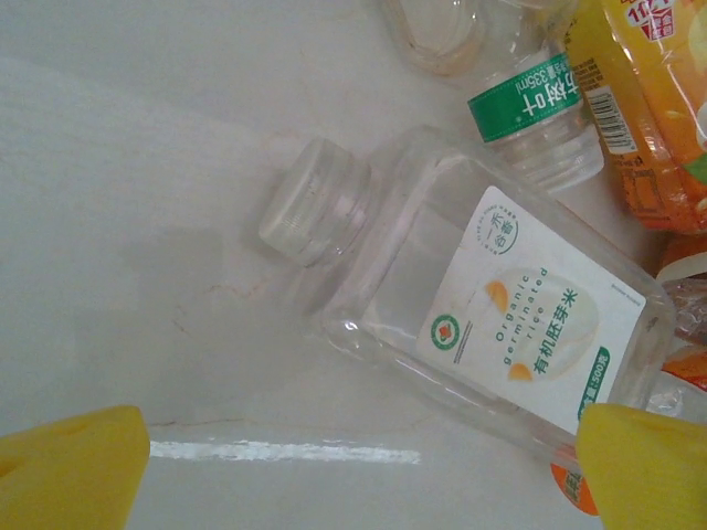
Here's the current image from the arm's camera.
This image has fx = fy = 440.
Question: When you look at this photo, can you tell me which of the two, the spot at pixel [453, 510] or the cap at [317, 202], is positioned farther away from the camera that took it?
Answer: The spot at pixel [453, 510]

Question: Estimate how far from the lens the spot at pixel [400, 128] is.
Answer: 186 mm

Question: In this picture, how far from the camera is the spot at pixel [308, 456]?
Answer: 174 mm

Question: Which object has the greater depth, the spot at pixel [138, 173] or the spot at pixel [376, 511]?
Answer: The spot at pixel [376, 511]

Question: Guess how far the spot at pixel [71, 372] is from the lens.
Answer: 143 mm

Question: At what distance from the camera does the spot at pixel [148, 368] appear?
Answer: 152 mm

